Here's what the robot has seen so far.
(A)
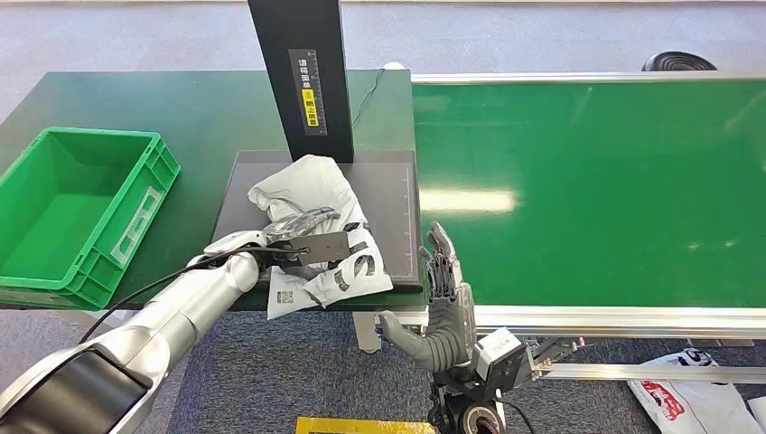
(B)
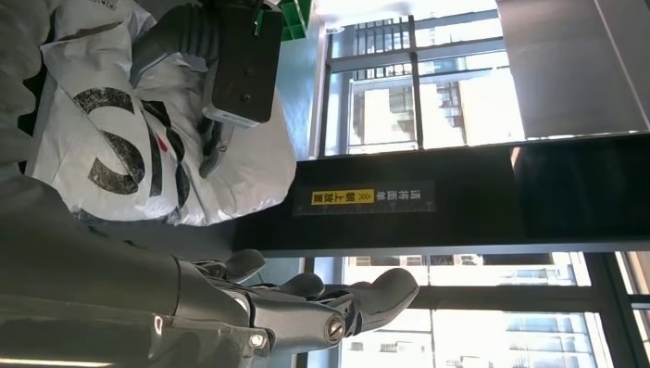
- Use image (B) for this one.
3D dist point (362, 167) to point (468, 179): 0.145m
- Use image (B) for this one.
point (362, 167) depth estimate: 0.585m
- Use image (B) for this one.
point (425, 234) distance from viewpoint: 0.520m
